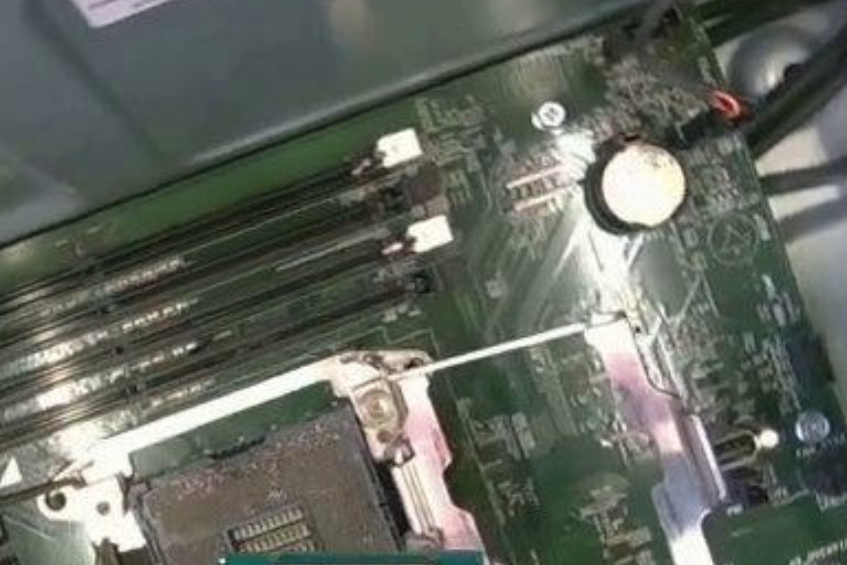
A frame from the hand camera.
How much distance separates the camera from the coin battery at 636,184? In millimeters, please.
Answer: 209 mm.
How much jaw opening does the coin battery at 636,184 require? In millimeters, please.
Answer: 25 mm.
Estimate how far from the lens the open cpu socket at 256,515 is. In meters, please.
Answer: 0.214 m.
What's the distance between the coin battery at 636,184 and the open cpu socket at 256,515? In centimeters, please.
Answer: 12.2 cm.
